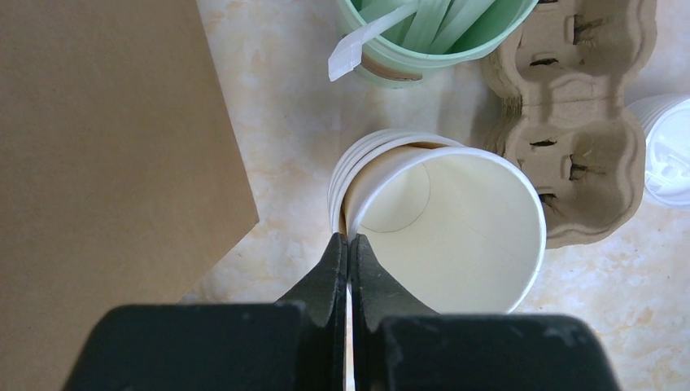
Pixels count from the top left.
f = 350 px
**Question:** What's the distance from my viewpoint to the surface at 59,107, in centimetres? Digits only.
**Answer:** 14

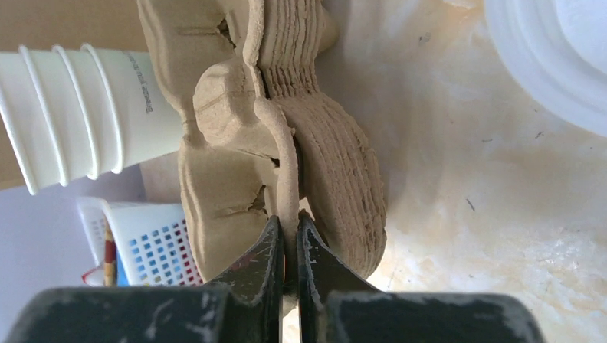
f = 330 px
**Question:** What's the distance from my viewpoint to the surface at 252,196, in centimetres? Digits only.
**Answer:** 20

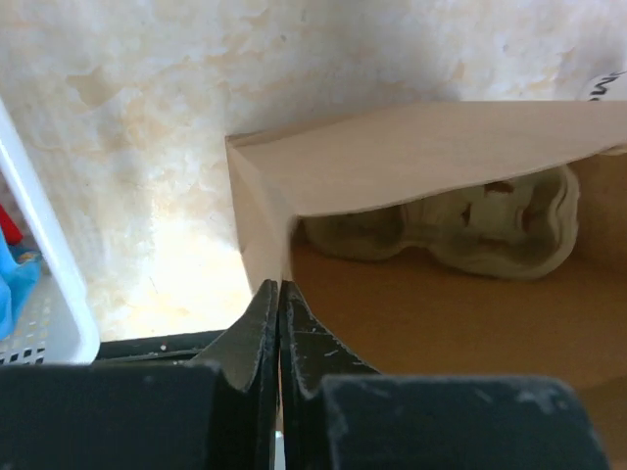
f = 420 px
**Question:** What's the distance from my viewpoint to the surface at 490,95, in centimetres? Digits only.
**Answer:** 47

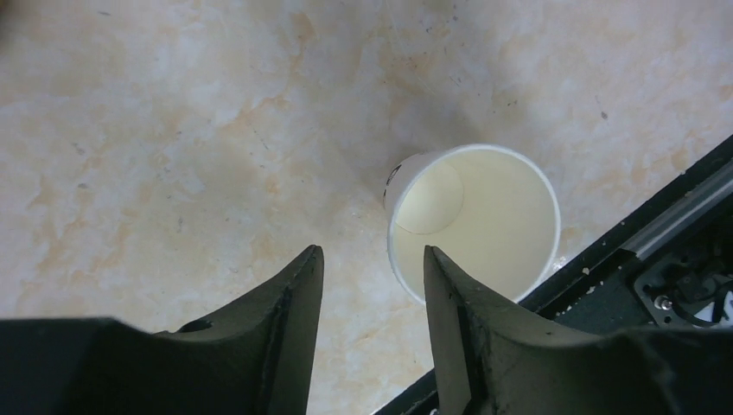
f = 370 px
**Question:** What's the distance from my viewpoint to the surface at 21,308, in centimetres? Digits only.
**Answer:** 27

